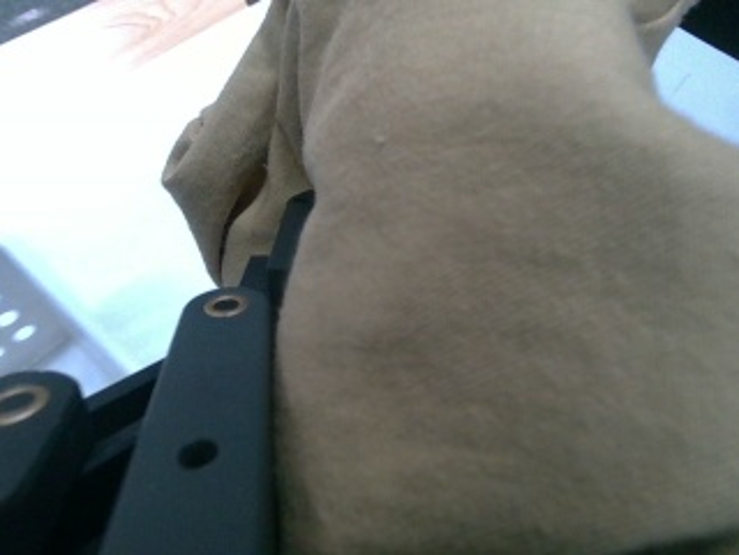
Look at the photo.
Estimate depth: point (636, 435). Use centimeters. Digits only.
5
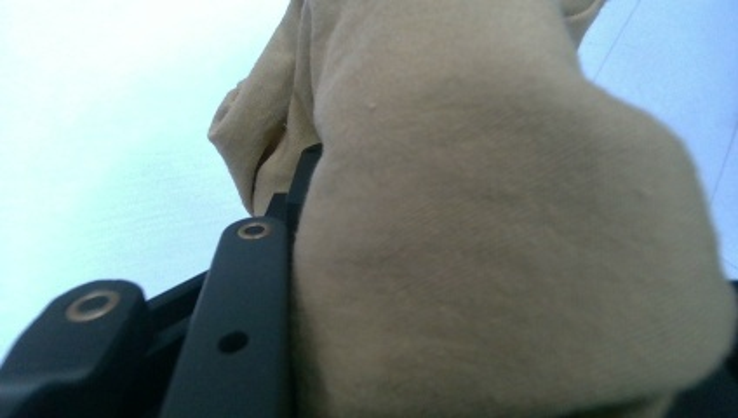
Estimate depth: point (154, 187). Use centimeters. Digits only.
18
